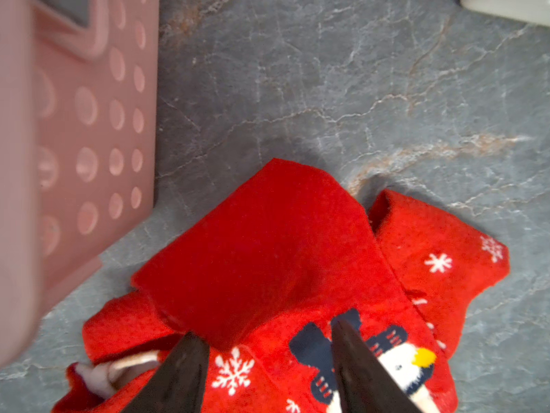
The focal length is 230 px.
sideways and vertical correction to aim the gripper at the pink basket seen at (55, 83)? 1.9 in left, 3.4 in up
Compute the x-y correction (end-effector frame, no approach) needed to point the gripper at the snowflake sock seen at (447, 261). 3.6 in right, 0.4 in up
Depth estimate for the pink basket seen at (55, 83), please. 2.1 in
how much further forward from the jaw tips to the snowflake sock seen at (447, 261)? 1.2 in
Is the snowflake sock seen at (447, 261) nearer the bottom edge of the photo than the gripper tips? no
